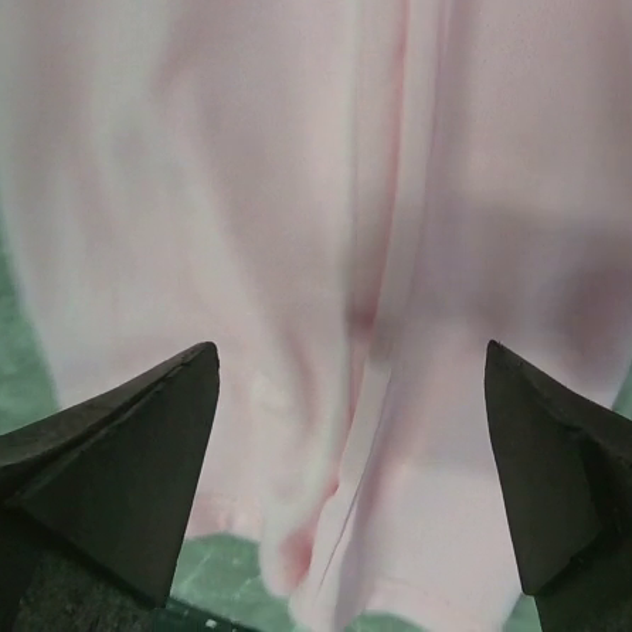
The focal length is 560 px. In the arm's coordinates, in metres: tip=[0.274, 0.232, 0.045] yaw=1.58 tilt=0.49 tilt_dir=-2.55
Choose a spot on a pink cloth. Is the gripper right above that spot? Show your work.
Pink cloth: pixel (354, 167)
Going straight down, the gripper lands at: (385, 296)
Offset right in the image ≈ -0.010 m
Offset up in the image ≈ 0.041 m
Image right, in the arm's axes = (cos(yaw), sin(yaw)) = (cos(1.58), sin(1.58)) = (-0.009, 1.000)
Image up, in the arm's axes = (-sin(yaw), cos(yaw)) = (-1.000, -0.009)
Move = offset right × image right + offset up × image up = -0.010 × (-0.009, 1.000) + 0.041 × (-1.000, -0.009) = (-0.041, -0.010) m
New position = tip + move = (0.274, 0.232) + (-0.041, -0.010) = (0.233, 0.222) m
Distance to move = √((-0.041)² + (-0.010)²) = 0.042 m
Lined up (within 0.02 m)? 0.042 ≥ 0.02, so no
